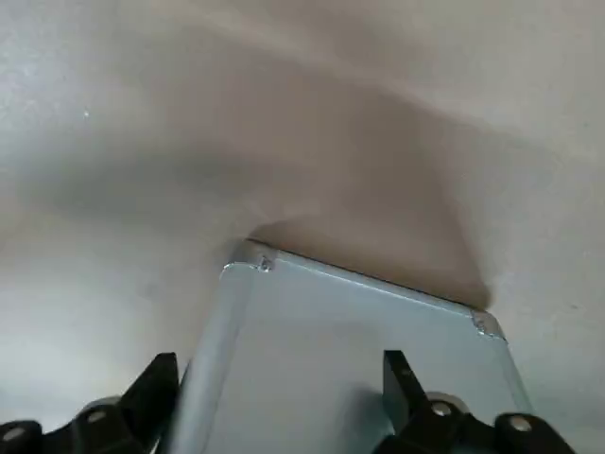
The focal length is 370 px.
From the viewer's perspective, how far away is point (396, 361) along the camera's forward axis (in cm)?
12.7

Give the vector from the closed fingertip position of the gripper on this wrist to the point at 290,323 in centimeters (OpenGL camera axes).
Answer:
(0.3, 1.3, -0.4)

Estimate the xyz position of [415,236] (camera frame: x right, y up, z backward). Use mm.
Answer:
(57, -4, -188)

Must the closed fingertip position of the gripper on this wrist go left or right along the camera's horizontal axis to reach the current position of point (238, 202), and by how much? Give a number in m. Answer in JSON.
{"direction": "left", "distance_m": 0.024}

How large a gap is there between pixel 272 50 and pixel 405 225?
102mm

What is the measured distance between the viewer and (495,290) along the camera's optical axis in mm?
207

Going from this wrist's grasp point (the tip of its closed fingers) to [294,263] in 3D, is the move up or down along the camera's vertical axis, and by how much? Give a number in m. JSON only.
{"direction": "up", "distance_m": 0.037}

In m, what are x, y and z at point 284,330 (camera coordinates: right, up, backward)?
(-0.008, -0.043, -0.155)

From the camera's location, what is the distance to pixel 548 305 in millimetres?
211

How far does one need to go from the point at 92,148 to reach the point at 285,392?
14.1 cm

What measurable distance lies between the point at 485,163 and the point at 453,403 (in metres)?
0.10

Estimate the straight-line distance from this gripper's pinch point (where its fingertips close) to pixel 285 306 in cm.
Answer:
2.2

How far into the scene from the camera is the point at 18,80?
155mm

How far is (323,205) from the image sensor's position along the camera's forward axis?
0.595 feet

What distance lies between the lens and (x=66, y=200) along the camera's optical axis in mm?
194

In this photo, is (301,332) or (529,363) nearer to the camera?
(301,332)

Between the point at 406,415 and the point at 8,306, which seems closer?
the point at 406,415

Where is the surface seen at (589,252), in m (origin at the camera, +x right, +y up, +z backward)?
(0.145, -0.012, -0.184)

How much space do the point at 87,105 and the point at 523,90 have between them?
7.11 inches

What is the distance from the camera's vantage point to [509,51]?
0.433 ft

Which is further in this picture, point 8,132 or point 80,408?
point 80,408

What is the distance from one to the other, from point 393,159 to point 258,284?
8.4 centimetres

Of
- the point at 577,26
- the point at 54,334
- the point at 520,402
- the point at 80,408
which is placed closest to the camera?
the point at 577,26

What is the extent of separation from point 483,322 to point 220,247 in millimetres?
151

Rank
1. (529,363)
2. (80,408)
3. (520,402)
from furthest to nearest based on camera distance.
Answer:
(80,408) → (529,363) → (520,402)

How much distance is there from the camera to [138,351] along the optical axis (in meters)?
0.28

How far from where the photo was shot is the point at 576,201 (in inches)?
6.59
